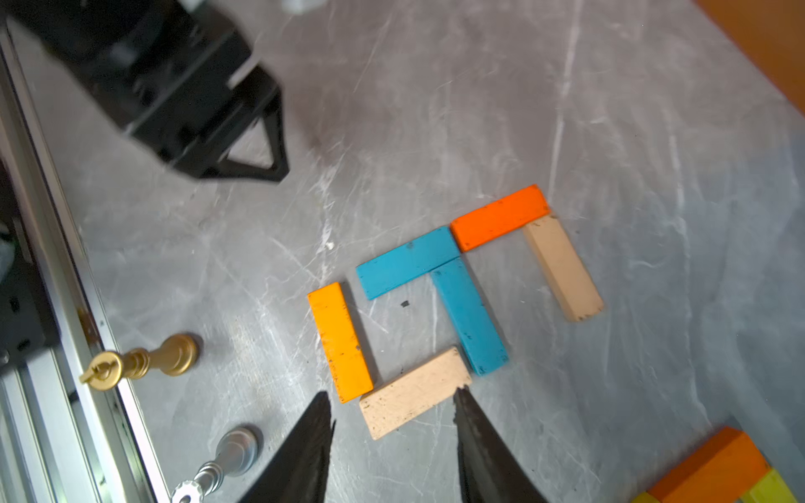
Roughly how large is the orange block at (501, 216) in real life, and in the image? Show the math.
Real size ≈ 9.3 cm
Edge pixels: (454, 238), (544, 198)
Size in pixels = √((544 − 454)² + (238 − 198)²) = 98 px
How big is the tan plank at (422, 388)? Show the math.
Real size ≈ 8.9 cm
Edge pixels: (365, 420), (465, 365)
Size in pixels = √((465 − 365)² + (420 − 365)²) = 114 px
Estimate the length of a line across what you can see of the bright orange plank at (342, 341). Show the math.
Real size ≈ 2.8 cm
Edge pixels: (324, 348), (357, 337)
Size in pixels = √((357 − 324)² + (348 − 337)²) = 35 px
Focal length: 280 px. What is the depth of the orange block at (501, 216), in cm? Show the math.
Depth = focal length × real size / size in pixels = 280 × 9.3 / 98 = 26.6 cm
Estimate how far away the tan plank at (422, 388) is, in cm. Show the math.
Depth = focal length × real size / size in pixels = 280 × 8.9 / 114 = 21.9 cm
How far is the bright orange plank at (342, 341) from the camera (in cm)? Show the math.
Depth = focal length × real size / size in pixels = 280 × 2.8 / 35 = 22.4 cm
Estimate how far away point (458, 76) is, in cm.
30.7
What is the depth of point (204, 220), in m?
0.268
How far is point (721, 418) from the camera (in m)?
0.239
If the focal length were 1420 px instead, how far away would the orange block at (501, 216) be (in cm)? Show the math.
Depth = focal length × real size / size in pixels = 1420 × 9.3 / 98 = 134.8 cm
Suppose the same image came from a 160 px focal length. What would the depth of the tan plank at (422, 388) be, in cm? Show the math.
Depth = focal length × real size / size in pixels = 160 × 8.9 / 114 = 12.5 cm
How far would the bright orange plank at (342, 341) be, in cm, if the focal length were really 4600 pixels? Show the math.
Depth = focal length × real size / size in pixels = 4600 × 2.8 / 35 = 368.0 cm
